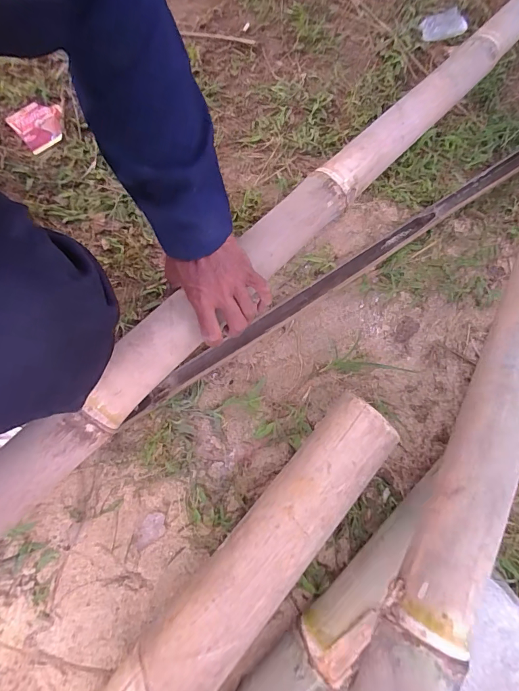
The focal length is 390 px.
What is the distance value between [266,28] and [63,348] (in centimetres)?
80.0

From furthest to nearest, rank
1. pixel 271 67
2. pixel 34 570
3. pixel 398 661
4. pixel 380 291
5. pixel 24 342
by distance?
pixel 271 67 > pixel 380 291 > pixel 34 570 > pixel 398 661 > pixel 24 342

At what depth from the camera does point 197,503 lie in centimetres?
54.1

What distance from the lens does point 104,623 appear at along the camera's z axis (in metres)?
0.520

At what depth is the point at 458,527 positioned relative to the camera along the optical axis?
0.361 meters

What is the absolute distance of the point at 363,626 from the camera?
17.88 inches

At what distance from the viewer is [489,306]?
61.3 cm

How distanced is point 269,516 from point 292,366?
203 mm

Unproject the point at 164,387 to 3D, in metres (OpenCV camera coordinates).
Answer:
(-0.128, 0.051, 0.546)

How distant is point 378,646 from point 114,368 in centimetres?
33.5

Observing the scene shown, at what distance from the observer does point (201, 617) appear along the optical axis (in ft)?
1.430

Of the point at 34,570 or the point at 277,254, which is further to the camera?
the point at 34,570

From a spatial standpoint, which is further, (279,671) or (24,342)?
(279,671)

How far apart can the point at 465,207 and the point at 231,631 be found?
2.214ft

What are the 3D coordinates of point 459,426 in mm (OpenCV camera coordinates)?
(208, 79, 411)

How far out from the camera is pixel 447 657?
0.329m

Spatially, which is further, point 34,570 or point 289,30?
point 289,30

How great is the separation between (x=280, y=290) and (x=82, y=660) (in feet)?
1.693

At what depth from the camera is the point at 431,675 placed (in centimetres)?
32.5

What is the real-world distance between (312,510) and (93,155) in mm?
626

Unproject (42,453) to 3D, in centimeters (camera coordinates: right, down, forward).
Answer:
(-19.8, 9.4, 38.2)

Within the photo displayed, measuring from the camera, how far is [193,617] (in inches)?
17.32

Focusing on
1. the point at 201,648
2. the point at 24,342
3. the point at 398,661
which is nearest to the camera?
the point at 24,342
